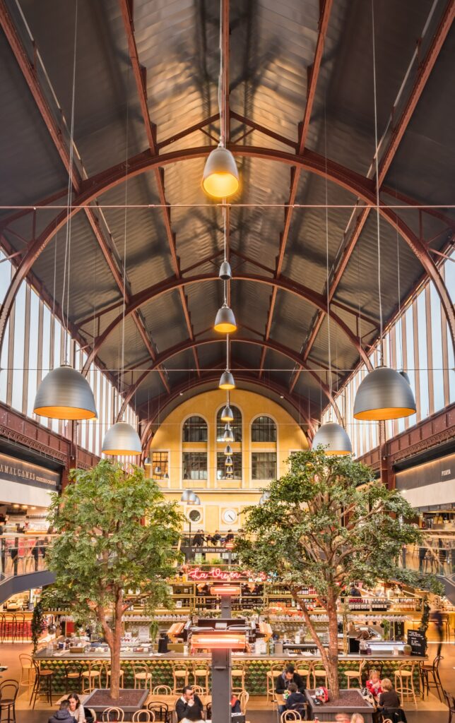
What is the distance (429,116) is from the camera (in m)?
10.5

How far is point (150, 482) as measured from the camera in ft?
31.4

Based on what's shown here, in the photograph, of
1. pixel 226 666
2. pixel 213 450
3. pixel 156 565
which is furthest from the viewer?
pixel 213 450

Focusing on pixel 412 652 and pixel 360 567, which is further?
pixel 412 652

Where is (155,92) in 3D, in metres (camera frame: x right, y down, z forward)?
(-1.30, -4.83, 12.15)

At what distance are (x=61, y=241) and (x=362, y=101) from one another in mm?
7630

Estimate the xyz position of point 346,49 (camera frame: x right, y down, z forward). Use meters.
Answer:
(1.83, -4.80, 10.42)

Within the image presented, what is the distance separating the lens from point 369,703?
8.95 meters

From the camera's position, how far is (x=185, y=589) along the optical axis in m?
20.2

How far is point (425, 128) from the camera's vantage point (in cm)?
1088

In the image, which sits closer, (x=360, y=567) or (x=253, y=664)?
(x=360, y=567)

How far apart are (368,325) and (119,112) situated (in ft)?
36.5

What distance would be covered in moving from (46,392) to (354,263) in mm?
12664

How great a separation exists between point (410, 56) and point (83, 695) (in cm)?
1177

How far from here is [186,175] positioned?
53.2ft

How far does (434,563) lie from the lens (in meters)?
12.8

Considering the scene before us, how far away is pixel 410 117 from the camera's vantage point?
410 inches

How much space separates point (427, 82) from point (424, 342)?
766 centimetres

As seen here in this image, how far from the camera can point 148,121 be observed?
40.4 feet

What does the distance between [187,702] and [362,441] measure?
16.6 meters

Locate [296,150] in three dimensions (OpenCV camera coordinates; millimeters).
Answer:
(1349, -4129, 13250)

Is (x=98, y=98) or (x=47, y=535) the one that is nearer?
(x=98, y=98)

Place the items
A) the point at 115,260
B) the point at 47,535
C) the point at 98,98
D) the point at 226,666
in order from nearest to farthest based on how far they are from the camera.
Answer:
the point at 226,666
the point at 98,98
the point at 47,535
the point at 115,260
